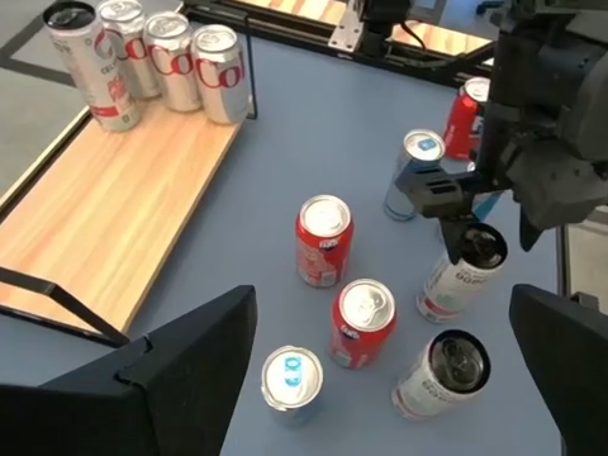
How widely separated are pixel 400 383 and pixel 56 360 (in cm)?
38.5

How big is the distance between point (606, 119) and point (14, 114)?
7.022ft

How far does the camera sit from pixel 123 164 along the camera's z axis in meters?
0.58

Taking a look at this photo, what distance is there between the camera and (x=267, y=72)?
0.77 m

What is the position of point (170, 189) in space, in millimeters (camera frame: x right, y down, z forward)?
(-175, -51, 563)

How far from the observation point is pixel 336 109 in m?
0.72

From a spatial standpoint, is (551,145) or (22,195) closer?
(551,145)

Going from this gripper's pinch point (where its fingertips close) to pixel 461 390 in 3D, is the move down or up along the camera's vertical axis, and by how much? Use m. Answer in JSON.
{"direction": "down", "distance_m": 0.114}

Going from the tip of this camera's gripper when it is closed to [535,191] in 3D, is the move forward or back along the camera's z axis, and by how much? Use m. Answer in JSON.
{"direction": "forward", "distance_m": 0.178}

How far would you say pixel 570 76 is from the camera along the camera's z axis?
221mm

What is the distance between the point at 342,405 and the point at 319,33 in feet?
2.30

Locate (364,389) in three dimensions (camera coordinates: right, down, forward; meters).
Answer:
(0.071, 0.188, 0.469)

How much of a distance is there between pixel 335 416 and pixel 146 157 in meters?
0.42

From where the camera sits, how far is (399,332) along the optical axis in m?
0.51

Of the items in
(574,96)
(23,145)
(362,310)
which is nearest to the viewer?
(574,96)

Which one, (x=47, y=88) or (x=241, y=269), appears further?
(x=47, y=88)

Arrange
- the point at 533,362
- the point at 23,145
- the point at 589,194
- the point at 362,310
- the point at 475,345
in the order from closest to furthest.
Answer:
1. the point at 533,362
2. the point at 589,194
3. the point at 475,345
4. the point at 362,310
5. the point at 23,145

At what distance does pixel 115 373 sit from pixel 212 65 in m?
0.54

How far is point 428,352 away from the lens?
1.117ft

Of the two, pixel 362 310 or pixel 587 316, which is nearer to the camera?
pixel 587 316

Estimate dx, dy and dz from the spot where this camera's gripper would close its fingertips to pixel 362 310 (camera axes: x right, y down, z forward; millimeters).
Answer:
(36, 60, 282)

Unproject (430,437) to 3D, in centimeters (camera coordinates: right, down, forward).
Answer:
(14.1, 23.5, 44.2)

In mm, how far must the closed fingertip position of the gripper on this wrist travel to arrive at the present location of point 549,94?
213

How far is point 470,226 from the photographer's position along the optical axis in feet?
1.34

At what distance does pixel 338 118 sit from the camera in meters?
0.71

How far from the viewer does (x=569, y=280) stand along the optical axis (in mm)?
545

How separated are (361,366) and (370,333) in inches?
4.35
